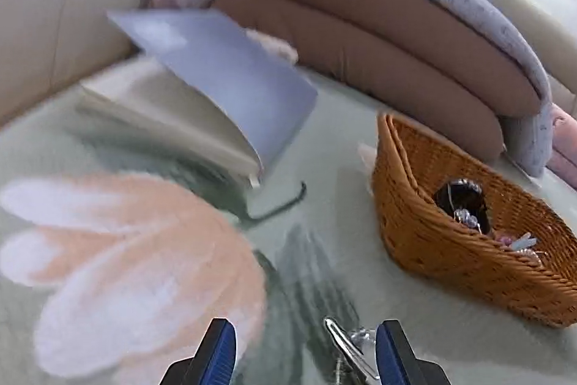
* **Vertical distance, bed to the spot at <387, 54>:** 8.5 cm
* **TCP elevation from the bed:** 5.6 cm
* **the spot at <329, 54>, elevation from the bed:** 4.2 cm
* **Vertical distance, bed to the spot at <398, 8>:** 16.9 cm
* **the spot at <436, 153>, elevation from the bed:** 5.0 cm
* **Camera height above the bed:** 15.6 cm
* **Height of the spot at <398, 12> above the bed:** 16.2 cm
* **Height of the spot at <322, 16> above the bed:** 9.6 cm
